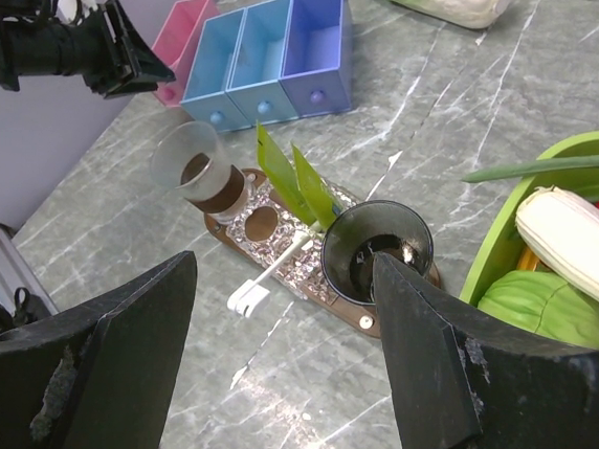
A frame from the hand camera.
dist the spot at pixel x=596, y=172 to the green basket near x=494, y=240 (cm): 10.5
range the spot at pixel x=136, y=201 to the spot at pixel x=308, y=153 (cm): 27.7
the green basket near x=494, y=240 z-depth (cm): 32.7
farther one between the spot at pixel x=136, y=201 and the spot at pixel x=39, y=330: spot at pixel x=136, y=201
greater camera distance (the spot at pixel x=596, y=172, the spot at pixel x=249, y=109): spot at pixel x=249, y=109
